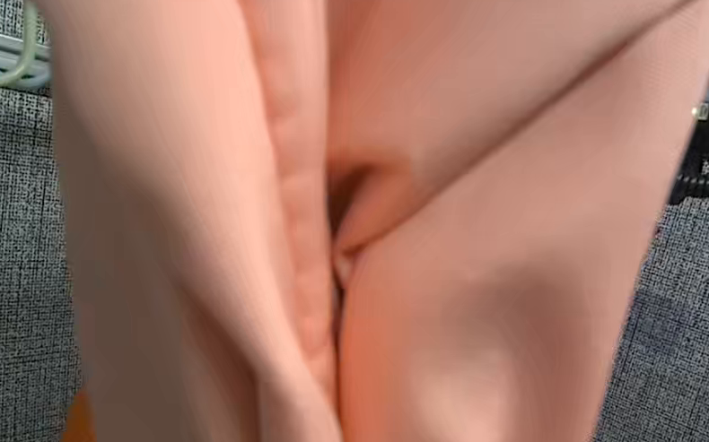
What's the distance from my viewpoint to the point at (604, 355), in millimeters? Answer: 68 millimeters
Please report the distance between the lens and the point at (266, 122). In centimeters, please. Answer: 5.8 centimeters
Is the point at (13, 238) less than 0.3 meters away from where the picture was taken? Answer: Nope
